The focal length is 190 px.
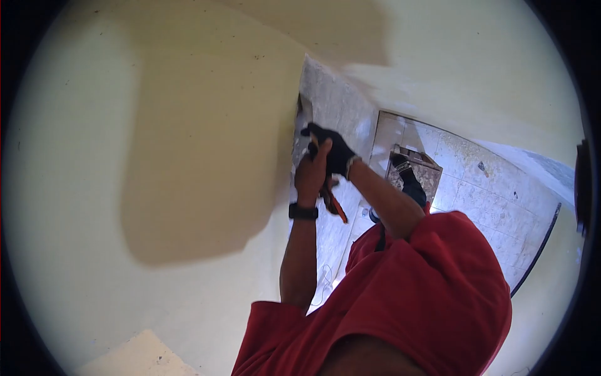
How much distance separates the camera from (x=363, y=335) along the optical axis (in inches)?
5.75

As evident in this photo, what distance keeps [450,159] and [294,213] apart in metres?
1.902

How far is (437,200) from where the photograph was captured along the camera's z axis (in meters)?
1.639

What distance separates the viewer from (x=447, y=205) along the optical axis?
154.5 centimetres

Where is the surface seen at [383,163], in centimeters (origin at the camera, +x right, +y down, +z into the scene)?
(92.2, -26.6, 187.2)

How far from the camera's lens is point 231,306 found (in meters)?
0.469

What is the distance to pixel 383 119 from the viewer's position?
1.663 metres

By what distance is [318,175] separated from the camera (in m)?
0.384

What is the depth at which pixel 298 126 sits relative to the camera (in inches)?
18.28

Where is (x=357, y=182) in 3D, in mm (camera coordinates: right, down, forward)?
(128, -13, 388)

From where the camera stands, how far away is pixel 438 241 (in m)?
0.195

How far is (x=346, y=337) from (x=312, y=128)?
405 mm

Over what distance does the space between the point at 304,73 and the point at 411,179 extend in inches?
36.91

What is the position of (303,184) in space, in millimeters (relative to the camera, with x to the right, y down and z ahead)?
(13, -9, 387)

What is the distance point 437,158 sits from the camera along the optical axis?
5.014ft
